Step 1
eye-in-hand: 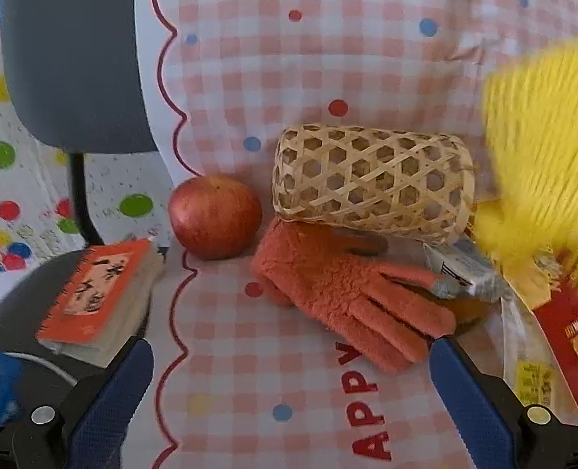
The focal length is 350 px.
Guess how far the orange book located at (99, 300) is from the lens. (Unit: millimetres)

around 225 mm

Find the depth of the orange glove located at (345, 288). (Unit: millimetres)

around 236 mm

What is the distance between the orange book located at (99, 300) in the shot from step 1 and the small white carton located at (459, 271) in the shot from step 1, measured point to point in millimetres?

around 265 mm

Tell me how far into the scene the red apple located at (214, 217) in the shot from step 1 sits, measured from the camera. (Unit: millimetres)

around 275 mm

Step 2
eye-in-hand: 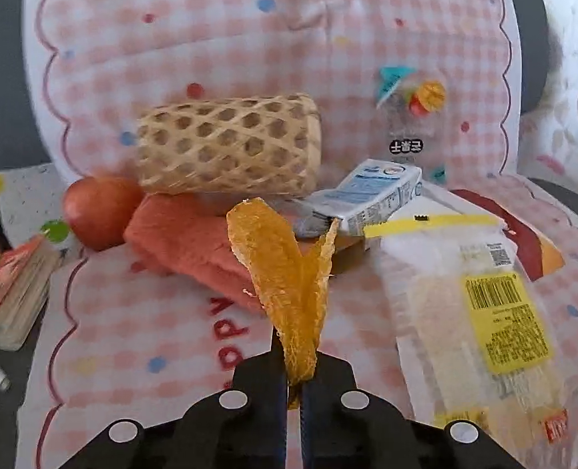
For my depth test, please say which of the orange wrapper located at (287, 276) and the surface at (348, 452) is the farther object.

the orange wrapper located at (287, 276)

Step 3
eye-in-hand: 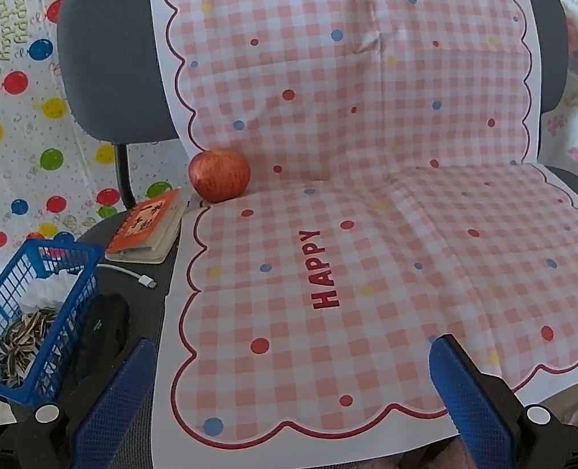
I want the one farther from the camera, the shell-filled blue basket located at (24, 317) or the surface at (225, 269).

the surface at (225, 269)

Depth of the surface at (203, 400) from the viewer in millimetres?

around 241 mm

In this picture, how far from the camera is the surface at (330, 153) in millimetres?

around 483 mm

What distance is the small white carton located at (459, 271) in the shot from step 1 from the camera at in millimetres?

around 242 mm

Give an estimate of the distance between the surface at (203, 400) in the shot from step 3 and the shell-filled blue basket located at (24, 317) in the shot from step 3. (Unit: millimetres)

around 184 mm

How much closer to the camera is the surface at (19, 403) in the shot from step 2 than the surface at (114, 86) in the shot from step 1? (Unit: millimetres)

88 mm

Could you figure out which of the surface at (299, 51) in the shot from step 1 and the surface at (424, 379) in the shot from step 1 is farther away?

the surface at (299, 51) in the shot from step 1

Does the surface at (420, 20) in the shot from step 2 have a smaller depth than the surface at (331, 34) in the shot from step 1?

no

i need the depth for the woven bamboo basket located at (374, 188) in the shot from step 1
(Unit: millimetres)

around 223 mm

